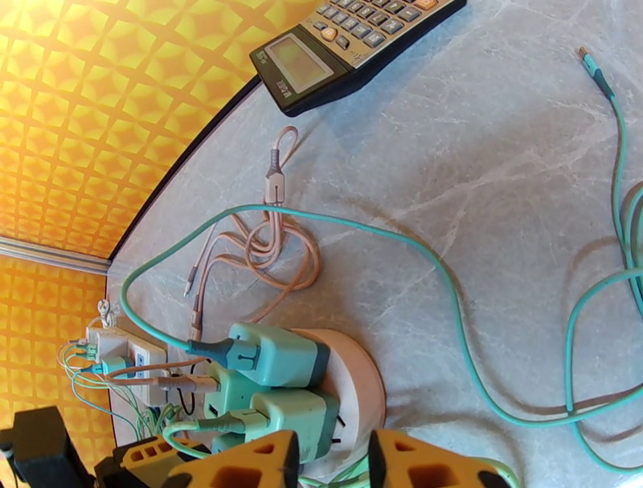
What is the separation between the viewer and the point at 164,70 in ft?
1.098

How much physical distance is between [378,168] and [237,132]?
0.719 ft

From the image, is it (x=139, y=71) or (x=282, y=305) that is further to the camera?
(x=139, y=71)

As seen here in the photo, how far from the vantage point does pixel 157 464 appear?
16.6 cm

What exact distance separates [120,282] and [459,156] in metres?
0.656

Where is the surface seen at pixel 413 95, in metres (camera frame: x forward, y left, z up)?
(0.216, -0.059, 0.120)

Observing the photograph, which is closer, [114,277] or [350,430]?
[350,430]

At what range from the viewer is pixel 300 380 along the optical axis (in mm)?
173

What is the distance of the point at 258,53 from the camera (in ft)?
0.957

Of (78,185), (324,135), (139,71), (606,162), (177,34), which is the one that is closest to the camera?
(606,162)

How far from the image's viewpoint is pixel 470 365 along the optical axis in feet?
0.534

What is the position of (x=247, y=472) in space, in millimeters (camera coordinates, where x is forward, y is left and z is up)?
(66, 20, -49)

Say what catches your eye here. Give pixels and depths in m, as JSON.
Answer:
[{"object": "calculator", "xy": [346, 45], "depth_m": 0.233}]

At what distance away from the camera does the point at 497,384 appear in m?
0.152

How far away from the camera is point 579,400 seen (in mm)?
121

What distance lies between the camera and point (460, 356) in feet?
0.554

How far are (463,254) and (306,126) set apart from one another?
18.4 centimetres

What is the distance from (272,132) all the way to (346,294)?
191mm
